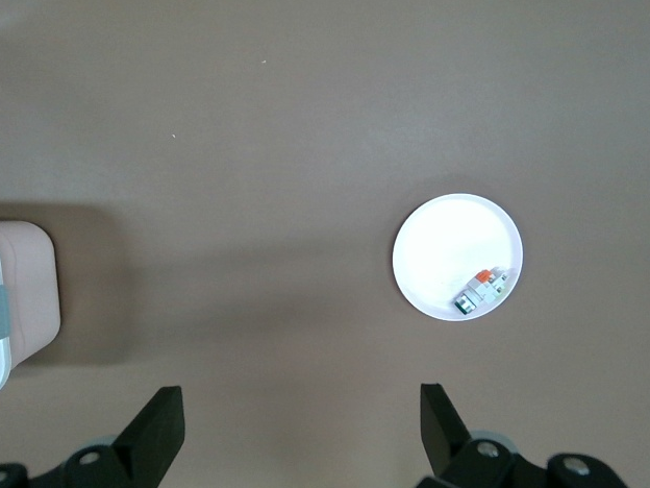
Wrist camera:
* **pixel 467,171 distance from viewpoint:** 575mm.
* **point-to-point distance pixel 374,282–pixel 508,264:** 197mm.
* **measured distance pixel 467,171 to pixel 597,445:** 479mm.
* **pixel 374,282 depth:** 602mm.
* **3D distance between pixel 504,128 and pixel 543,396:** 411mm.
* **pixel 508,264 distance to camera:** 582mm.
* **pixel 504,128 depth value:** 564mm.
